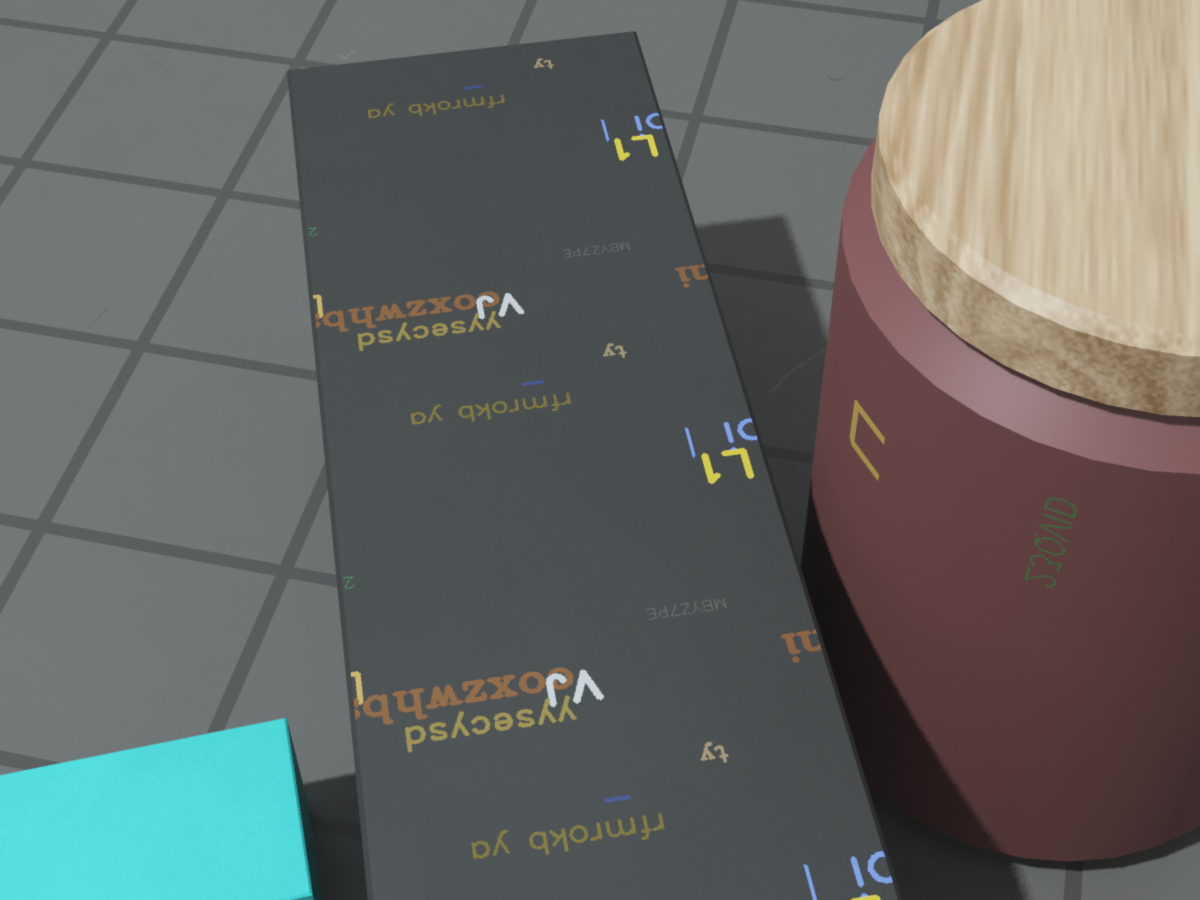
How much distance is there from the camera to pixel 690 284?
31.8 cm

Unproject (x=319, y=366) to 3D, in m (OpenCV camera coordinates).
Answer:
(-0.047, -0.014, 0.306)

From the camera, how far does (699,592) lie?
0.275 m

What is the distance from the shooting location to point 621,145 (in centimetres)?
34.3

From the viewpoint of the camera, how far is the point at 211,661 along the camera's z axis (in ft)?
1.158

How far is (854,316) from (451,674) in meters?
0.078

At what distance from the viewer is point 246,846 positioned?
0.296m

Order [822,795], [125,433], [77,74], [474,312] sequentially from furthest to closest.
[77,74], [125,433], [474,312], [822,795]

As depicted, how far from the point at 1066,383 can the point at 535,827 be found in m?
0.092

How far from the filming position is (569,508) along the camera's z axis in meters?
0.286

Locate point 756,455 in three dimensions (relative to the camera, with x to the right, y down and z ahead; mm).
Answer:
(25, 1, 292)

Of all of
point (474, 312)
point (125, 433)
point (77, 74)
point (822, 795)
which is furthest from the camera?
point (77, 74)

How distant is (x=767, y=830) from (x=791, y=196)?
8.76 inches

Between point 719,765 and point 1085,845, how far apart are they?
9.1cm

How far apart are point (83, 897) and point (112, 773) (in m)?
0.022

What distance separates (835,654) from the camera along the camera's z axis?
12.42 inches

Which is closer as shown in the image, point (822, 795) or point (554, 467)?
point (822, 795)

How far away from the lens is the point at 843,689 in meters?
0.317

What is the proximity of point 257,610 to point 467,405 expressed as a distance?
0.280ft

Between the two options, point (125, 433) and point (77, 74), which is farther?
point (77, 74)

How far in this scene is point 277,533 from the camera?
1.226 ft

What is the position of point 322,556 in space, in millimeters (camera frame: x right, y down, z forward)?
(-56, 21, 370)
